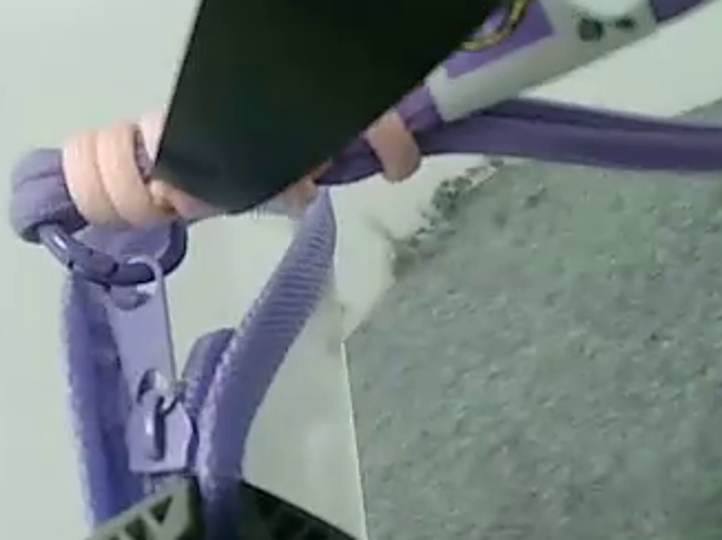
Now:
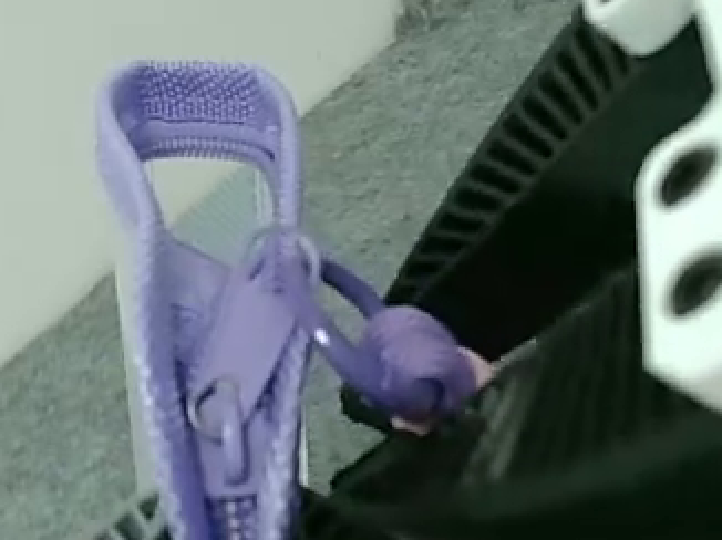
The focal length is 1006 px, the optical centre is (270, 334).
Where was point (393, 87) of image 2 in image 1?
[397, 322]
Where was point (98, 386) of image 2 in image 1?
out of view
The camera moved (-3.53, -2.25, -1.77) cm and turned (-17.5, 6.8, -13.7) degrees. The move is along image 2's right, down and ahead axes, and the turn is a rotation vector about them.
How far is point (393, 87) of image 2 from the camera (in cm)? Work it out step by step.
Match in image 1: (397, 322)
Lens distortion: small
Without the rotation = (397, 322) rotated by (17.5, -6.8, 13.7) degrees = (317, 26)
Shift in x = 317 - 393 = -76 px
Pixels from centre = 317 - 270 = 47 px
Depth = (focal length × move right - pixels from centre × move ahead) / shift = (1006 × (-3.53) - 47 × (-1.77)) / (-76) = (-3551.18 - (-83.19)) / (-76) = -3467.99 / (-76) = 45.6 cm
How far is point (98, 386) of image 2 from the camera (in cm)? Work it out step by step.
Match in image 1: out of view, so can't triangulate
Estimated depth ≈ 35.5 cm
